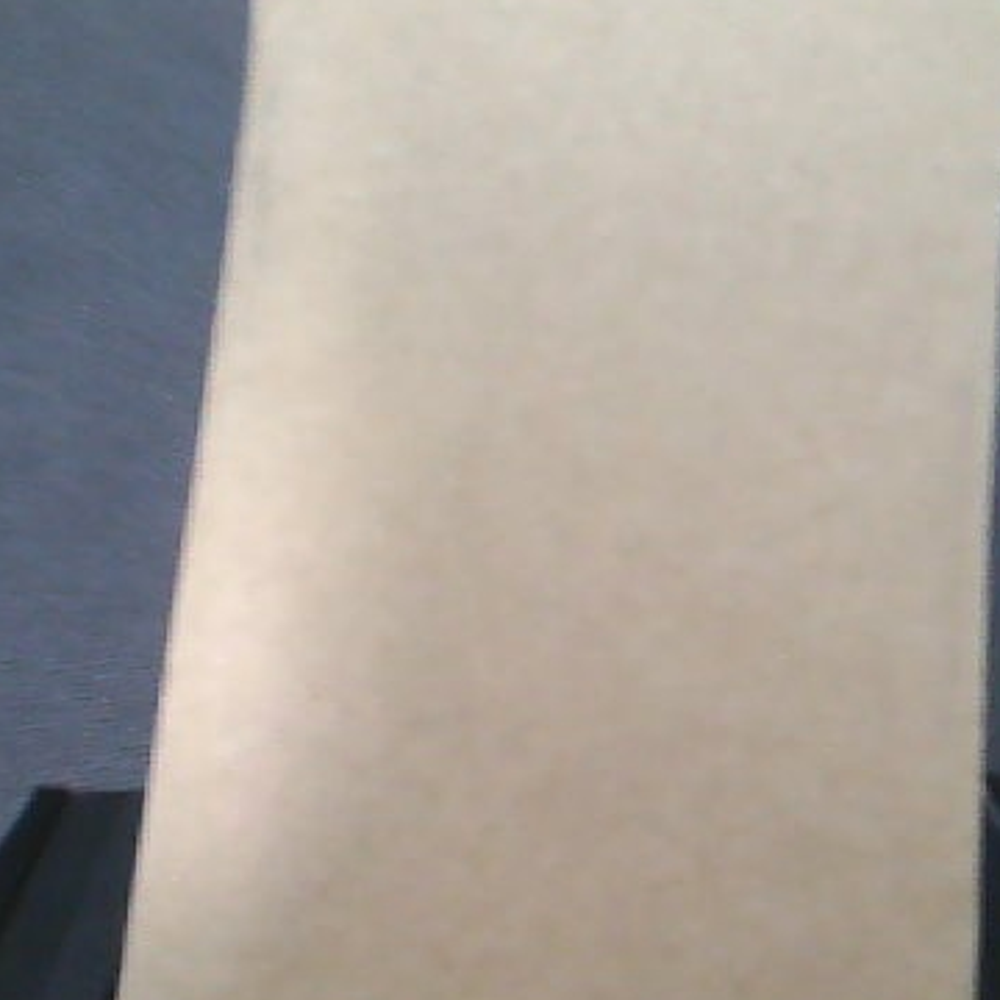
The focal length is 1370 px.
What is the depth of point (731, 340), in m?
0.08
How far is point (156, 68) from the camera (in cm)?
28.2
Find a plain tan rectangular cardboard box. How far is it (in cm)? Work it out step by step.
Location: (556, 895)
Edges: (189, 530), (982, 565)
Size in pixels = √((982 - 189)² + (565 - 530)²) = 794 px
Physical size ≈ 4.6 cm
Depth = focal length · physical size / size in pixels = 1370 · 4.6 / 794 = 7.9 cm
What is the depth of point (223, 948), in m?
0.08
